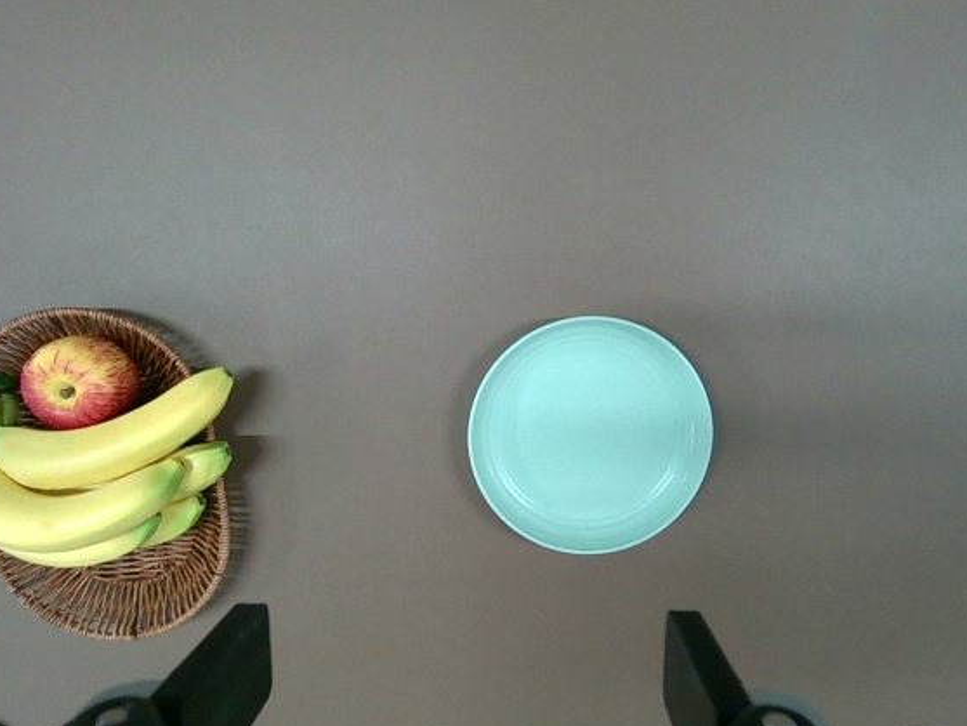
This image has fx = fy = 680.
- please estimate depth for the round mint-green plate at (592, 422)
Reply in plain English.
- Seen from the camera, the round mint-green plate at (592, 422) lies at a depth of 0.563m.
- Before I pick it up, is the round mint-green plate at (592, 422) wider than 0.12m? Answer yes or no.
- yes
